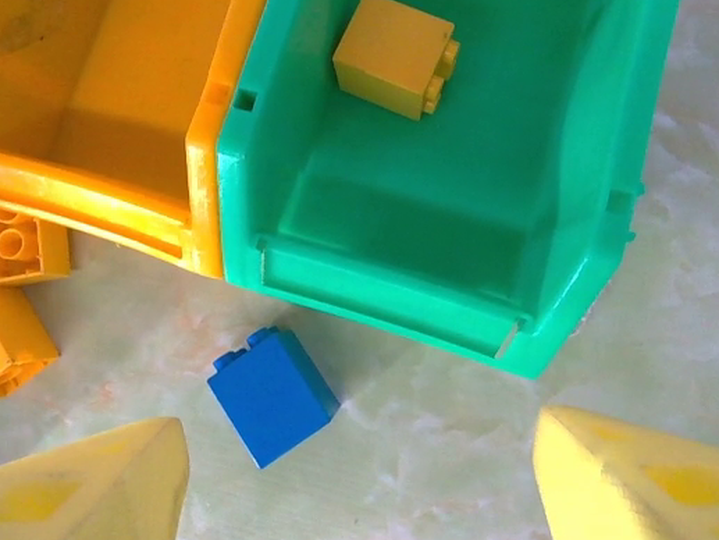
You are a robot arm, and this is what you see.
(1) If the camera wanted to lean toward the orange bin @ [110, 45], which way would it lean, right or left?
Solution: left
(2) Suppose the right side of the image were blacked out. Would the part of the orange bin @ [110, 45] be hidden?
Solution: no
